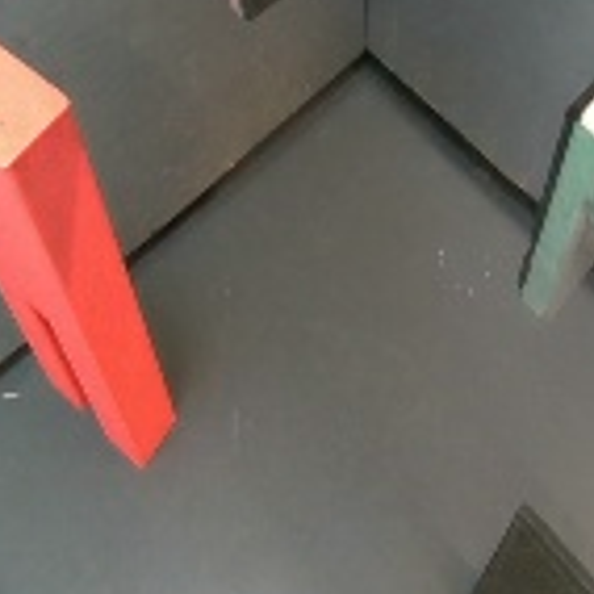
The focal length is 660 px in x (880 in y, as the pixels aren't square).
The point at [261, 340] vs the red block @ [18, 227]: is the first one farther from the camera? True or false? True.
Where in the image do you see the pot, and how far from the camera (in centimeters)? I don't see a pot.
